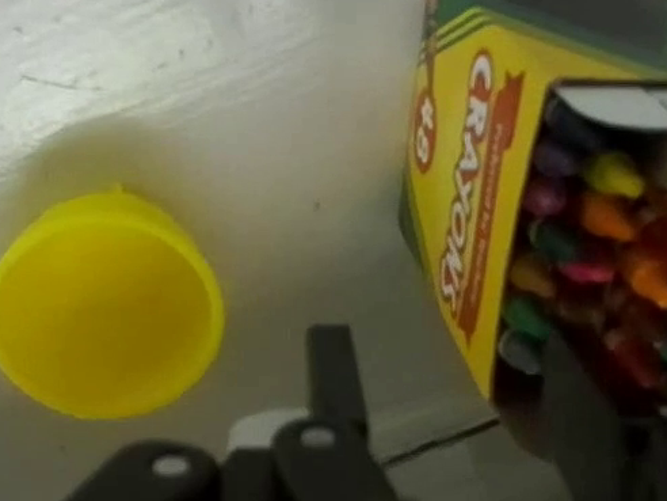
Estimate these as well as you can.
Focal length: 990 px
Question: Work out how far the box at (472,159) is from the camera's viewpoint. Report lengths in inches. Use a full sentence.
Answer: The box at (472,159) has a depth from the camera of 8.6 in.

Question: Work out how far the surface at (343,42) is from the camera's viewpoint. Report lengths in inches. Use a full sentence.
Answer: The surface at (343,42) has a depth from the camera of 10.3 in.

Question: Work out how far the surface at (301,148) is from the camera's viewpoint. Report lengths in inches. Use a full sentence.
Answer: The surface at (301,148) has a depth from the camera of 10.8 in.

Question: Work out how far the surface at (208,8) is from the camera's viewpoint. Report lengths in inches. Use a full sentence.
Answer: The surface at (208,8) has a depth from the camera of 9.8 in.

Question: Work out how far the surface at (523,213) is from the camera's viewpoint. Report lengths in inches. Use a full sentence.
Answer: The surface at (523,213) has a depth from the camera of 7.8 in.

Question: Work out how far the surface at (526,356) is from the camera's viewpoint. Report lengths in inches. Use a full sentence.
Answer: The surface at (526,356) has a depth from the camera of 8.1 in.

